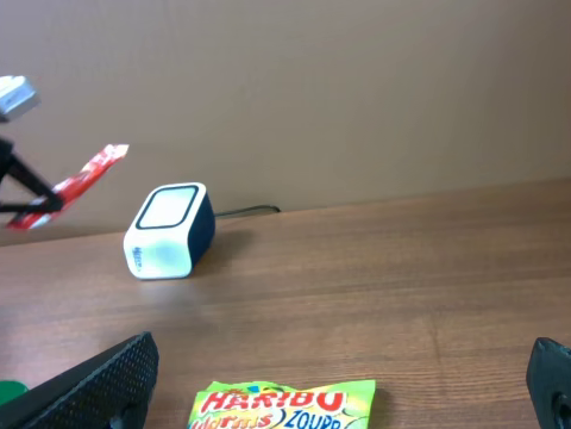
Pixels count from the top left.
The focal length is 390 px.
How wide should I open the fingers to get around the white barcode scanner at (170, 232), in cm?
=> 11 cm
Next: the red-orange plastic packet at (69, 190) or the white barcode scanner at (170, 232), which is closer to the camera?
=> The red-orange plastic packet
